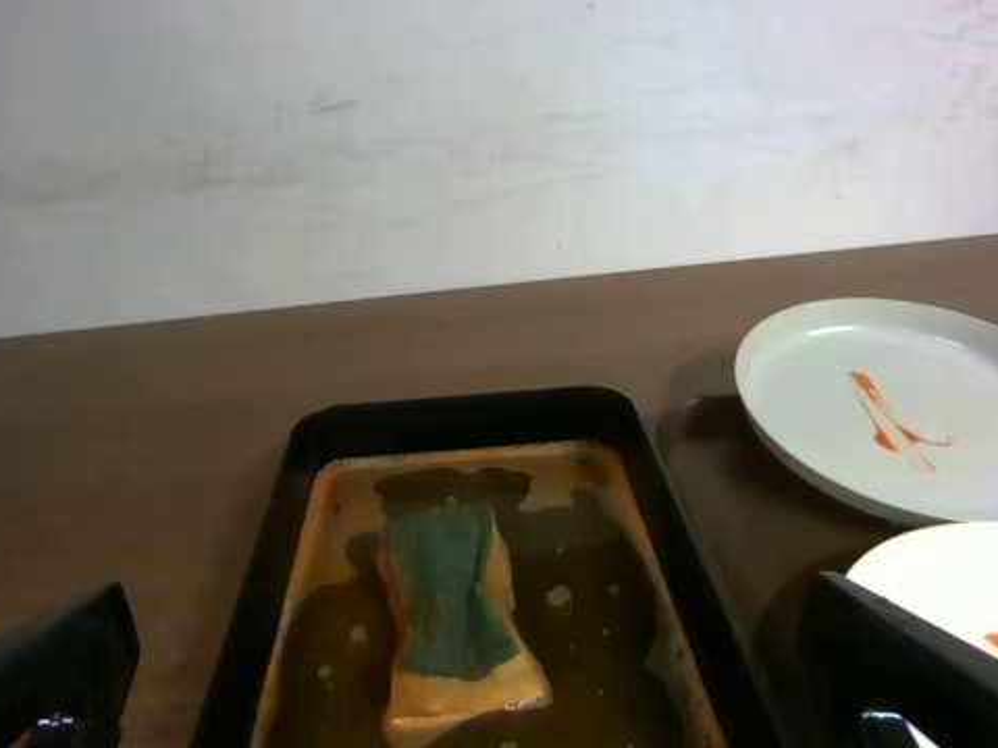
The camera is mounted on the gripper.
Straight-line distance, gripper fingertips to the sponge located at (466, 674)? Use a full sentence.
Distance from the claw tips to the sponge located at (466, 674) is estimated at 17.7 cm.
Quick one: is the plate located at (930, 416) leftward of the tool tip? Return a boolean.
false
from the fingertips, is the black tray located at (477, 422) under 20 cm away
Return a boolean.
false
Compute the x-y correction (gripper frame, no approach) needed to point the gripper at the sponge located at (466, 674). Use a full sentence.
To center the sponge located at (466, 674) on the tool axis, the gripper moves 0.1 cm left and 14.1 cm down.
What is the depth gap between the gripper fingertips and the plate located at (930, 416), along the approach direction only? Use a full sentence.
Moving straight along its axis, the tool tip reaches the level of the plate located at (930, 416) after 26.5 cm.
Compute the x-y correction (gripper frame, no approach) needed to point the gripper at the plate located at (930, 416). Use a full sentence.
In the tool frame, pointing the fingers straight at the plate located at (930, 416) calls for a shift of 26.4 cm right and 11.8 cm down.
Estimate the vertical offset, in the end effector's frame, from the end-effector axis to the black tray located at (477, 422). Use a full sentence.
The up/down move of the end effector in its own frame that lines it up with the black tray located at (477, 422) is 12.5 cm down.
